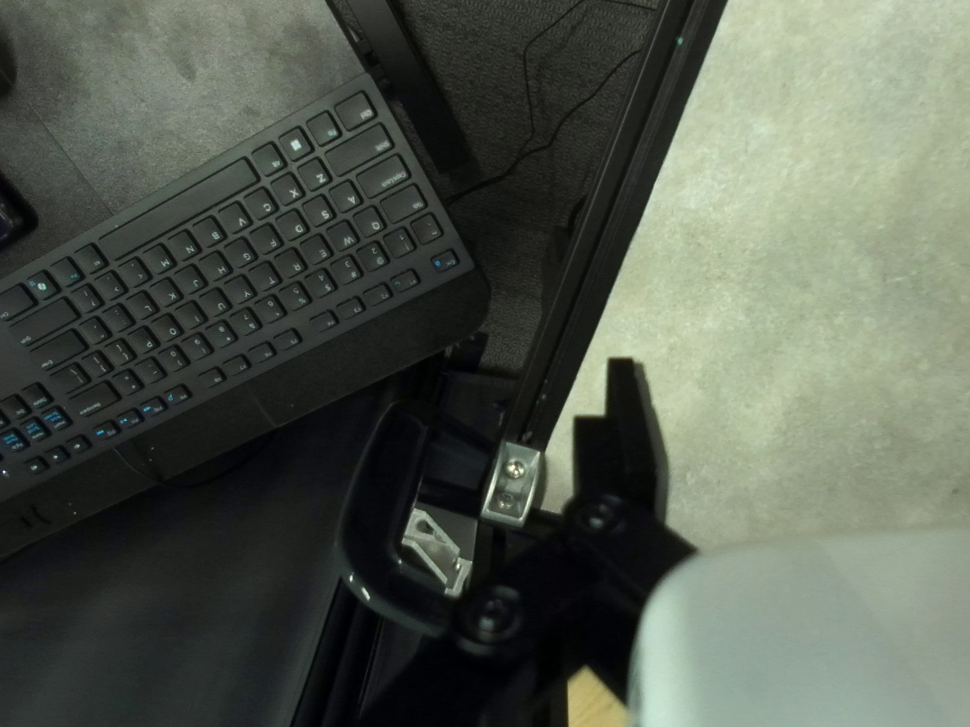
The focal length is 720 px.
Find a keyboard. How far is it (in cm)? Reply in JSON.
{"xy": [295, 241], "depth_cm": 44.1}
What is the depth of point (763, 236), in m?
0.280
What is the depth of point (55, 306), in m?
0.459
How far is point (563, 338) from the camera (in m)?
0.298
